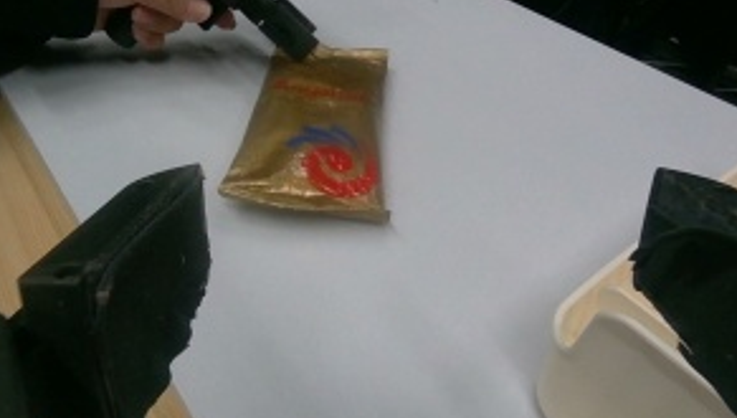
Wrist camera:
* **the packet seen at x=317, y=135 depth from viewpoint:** 33.6 cm.
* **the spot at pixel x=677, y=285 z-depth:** 8.8 cm.
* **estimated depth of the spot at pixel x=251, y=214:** 31.8 cm.
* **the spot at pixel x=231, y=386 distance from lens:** 24.2 cm.
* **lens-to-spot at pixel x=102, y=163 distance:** 33.8 cm.
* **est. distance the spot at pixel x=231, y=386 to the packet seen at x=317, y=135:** 15.6 cm.
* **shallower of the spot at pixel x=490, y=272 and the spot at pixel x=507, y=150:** The spot at pixel x=490, y=272.
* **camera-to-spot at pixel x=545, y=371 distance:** 22.5 cm.
